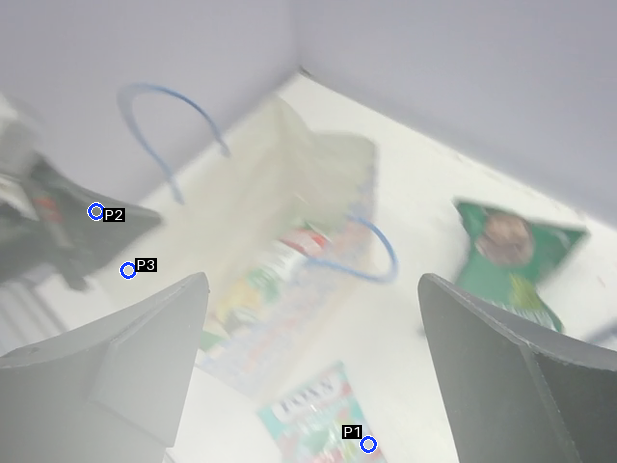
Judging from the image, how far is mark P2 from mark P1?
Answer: 41.3 cm.
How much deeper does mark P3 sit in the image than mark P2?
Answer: 6.9 cm.
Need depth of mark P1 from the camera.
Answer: 47.9 cm.
